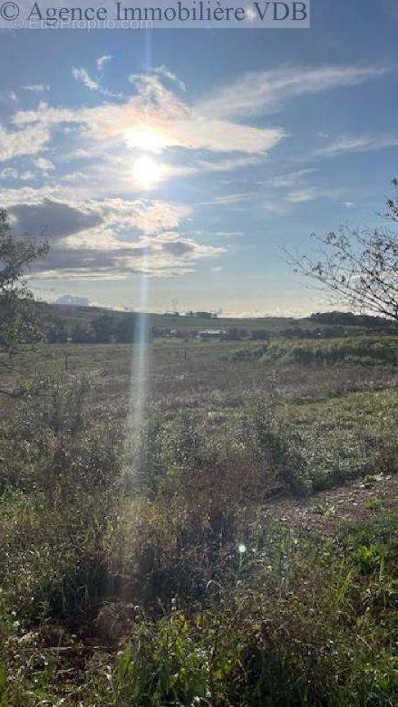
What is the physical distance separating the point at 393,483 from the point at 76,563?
606 centimetres

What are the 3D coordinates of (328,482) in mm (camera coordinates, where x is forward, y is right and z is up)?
(10331, 2513, -2498)

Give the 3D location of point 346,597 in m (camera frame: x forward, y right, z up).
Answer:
(5.26, 1.46, -2.42)

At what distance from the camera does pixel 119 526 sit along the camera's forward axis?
21.0 ft

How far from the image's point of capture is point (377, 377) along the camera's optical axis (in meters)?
28.2

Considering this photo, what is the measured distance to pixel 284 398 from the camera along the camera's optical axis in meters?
22.1

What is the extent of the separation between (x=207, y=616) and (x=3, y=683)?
6.24ft

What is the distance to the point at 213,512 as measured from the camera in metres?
7.07

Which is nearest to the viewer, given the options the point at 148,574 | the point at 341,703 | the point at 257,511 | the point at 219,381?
the point at 341,703

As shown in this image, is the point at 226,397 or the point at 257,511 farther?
the point at 226,397

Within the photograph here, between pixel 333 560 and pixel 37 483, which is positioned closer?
pixel 333 560

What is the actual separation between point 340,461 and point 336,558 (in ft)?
17.9

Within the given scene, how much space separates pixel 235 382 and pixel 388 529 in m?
22.0

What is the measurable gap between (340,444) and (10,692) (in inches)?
408

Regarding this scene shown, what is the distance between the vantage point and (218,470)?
909 cm

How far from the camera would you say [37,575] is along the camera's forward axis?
5.88 meters

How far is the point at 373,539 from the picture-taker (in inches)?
257

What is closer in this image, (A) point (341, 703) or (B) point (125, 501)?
(A) point (341, 703)

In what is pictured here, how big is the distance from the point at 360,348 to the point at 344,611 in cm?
3623

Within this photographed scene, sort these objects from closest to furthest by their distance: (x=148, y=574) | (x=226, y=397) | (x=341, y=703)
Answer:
(x=341, y=703) → (x=148, y=574) → (x=226, y=397)

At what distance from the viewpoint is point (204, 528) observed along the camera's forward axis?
6.72 metres

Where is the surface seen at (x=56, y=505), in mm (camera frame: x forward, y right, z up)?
(7324, -1955, -2094)

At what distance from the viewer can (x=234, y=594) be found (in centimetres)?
473
